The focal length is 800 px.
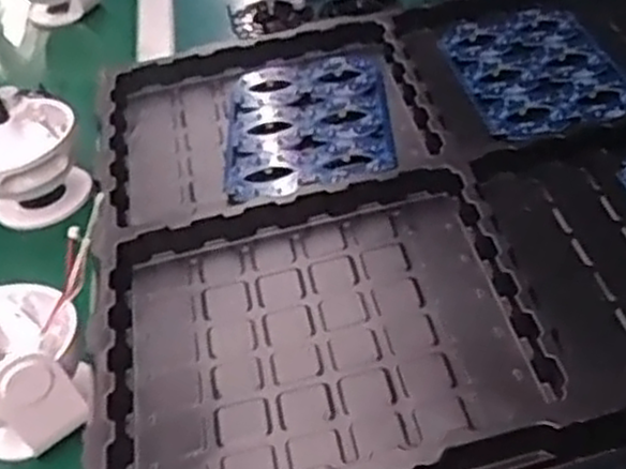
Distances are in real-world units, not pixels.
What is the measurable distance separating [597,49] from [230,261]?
1.327ft

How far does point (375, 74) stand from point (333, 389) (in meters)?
0.361

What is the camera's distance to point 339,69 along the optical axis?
2.606ft

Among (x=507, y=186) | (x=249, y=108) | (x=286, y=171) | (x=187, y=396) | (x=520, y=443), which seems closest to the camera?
(x=520, y=443)

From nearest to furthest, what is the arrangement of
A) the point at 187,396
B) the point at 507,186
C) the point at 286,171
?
the point at 187,396, the point at 507,186, the point at 286,171

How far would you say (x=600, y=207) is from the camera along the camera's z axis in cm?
59.5

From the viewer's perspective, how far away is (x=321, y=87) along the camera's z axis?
77.7 centimetres

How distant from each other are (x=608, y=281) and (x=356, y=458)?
0.220 metres

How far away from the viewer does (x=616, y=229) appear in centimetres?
57.2

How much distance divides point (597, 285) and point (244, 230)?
26.6cm

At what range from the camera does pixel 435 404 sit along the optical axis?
47.5 centimetres

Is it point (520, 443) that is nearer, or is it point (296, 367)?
point (520, 443)

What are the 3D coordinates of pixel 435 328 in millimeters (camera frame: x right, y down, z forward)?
(81, 62, 526)

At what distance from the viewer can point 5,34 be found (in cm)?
193.8

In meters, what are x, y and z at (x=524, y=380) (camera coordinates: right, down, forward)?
(0.131, 0.090, 0.479)

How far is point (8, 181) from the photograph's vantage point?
79.3 cm

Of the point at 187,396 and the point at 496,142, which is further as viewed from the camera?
the point at 496,142

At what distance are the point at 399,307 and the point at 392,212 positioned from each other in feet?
0.341

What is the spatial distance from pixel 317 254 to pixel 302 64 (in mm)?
271

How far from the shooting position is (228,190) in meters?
0.681

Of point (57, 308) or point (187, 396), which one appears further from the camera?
point (57, 308)

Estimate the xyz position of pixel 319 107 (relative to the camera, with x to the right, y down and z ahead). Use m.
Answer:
(0.008, -0.113, 0.752)

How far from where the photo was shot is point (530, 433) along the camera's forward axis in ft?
1.398
